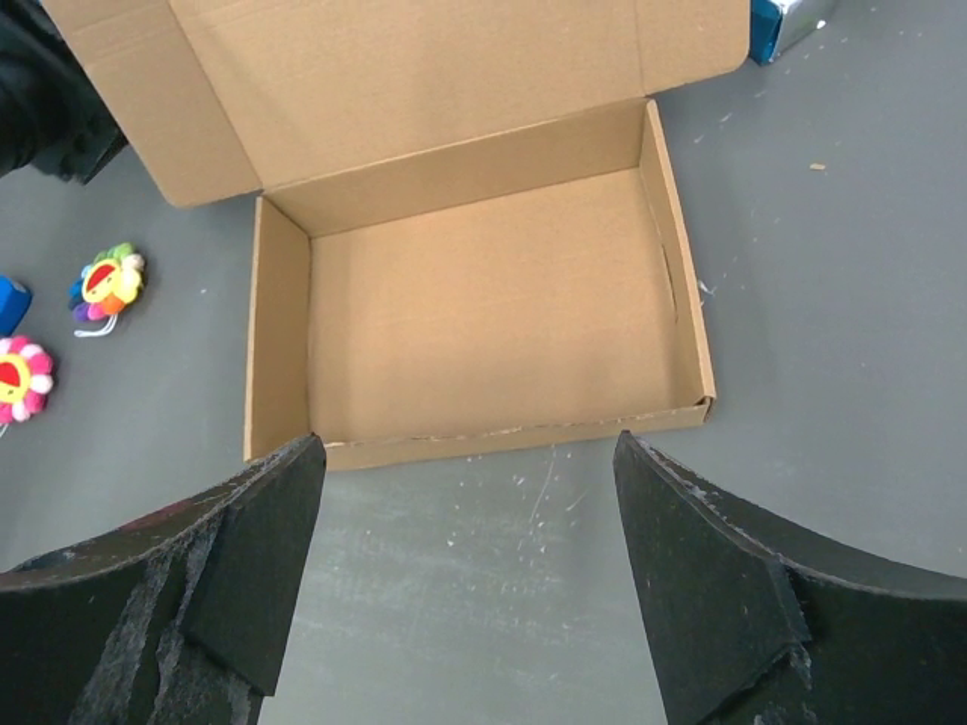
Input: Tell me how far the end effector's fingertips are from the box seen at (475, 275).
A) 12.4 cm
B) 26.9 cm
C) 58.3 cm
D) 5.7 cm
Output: B)
